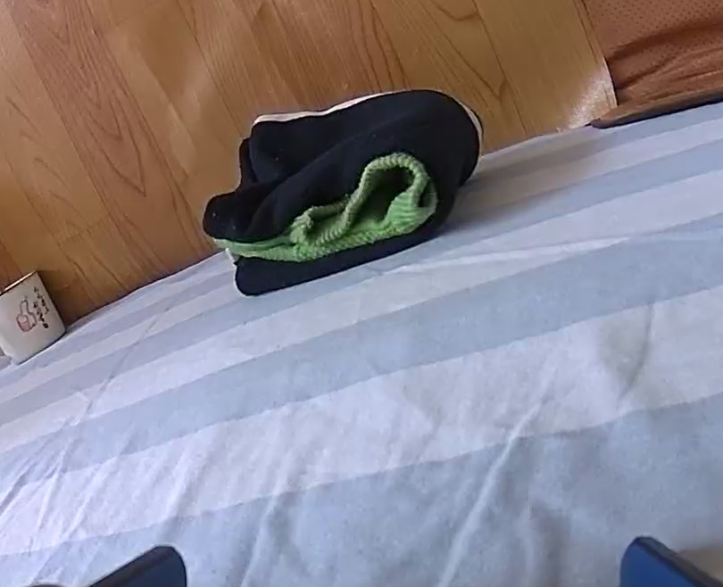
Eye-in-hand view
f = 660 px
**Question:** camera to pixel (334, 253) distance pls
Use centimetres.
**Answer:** About 40.5 cm.

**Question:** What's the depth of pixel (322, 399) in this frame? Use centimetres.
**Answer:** About 26.3 cm.

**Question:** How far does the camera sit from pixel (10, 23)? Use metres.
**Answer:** About 0.601 m.

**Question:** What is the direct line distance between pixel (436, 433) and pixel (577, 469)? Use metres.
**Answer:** About 0.055 m.

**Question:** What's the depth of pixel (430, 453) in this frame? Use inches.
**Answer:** About 7.9 in.

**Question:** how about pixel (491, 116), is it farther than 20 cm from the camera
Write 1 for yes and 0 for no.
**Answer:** 1

